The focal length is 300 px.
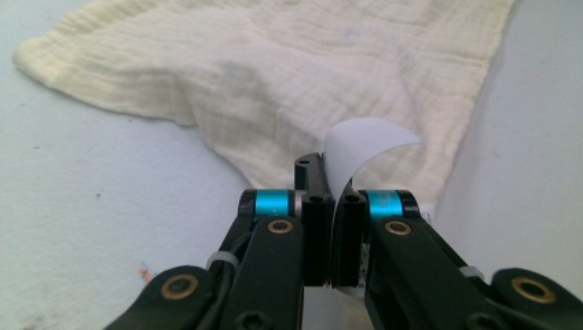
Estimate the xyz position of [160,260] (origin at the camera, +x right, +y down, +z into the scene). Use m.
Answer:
(-0.055, 0.041, 0.126)

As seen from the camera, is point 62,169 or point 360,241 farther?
point 62,169

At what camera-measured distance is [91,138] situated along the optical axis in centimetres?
16.8

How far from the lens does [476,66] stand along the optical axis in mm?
169

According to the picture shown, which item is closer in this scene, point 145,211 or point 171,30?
point 145,211

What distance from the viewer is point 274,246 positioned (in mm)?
65

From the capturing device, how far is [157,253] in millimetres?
127

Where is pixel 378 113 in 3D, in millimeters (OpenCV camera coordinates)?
(43, -25, 144)

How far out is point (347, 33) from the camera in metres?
0.19

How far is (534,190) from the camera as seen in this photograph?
4.99 inches

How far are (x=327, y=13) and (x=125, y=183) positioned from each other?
168 millimetres

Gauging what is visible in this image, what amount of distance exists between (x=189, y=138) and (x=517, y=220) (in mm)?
157

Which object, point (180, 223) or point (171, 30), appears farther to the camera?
point (171, 30)

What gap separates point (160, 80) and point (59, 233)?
0.307 ft

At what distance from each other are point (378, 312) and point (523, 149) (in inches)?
4.63

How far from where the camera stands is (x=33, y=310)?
120 millimetres

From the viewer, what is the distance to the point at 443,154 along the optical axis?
0.445 ft

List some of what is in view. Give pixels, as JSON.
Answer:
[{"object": "white paper-like tag", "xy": [365, 146]}]
